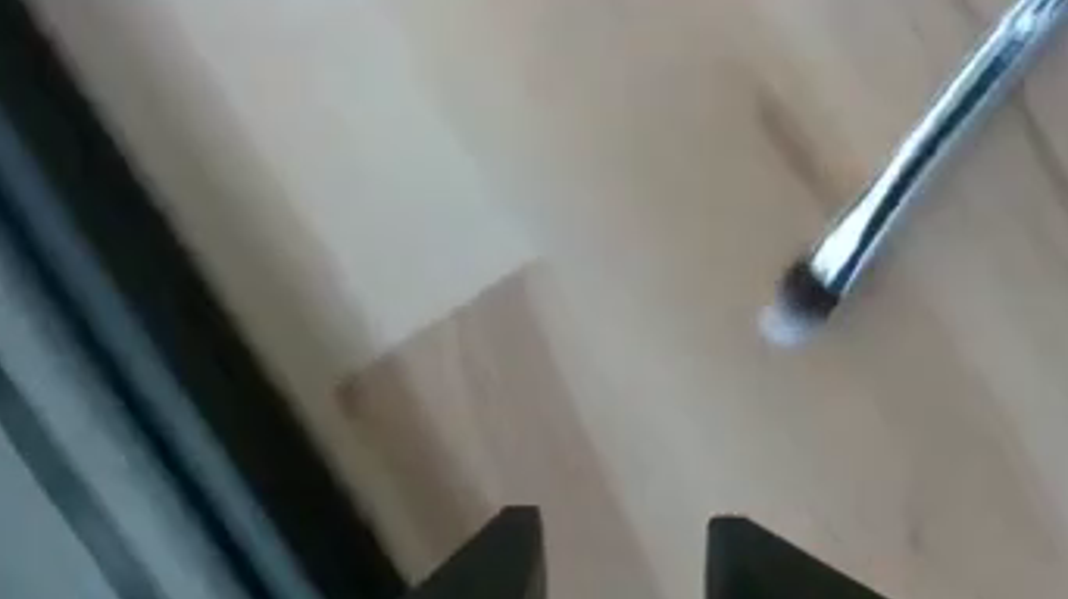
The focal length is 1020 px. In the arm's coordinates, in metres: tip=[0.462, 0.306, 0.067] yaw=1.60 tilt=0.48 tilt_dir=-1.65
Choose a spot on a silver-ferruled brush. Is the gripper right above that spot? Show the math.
Silver-ferruled brush: pixel (944, 104)
Where the gripper would land: (733, 440)
Offset right in the image ≈ 0.023 m
Offset up in the image ≈ 0.046 m
Image right, in the arm's axes = (cos(yaw), sin(yaw)) = (cos(1.60), sin(1.60)) = (-0.029, 1.000)
Image up, in the arm's axes = (-sin(yaw), cos(yaw)) = (-1.000, -0.029)
Move = offset right × image right + offset up × image up = 0.023 × (-0.029, 1.000) + 0.046 × (-1.000, -0.029) = (-0.047, 0.022) m
Goal = tip + move = (0.462, 0.306) + (-0.047, 0.022) = (0.415, 0.328) m
Length of the move = √((-0.047)² + 0.022²) = 0.052 m
Lined up (within 0.02 m)? 0.052 ≥ 0.02, so no
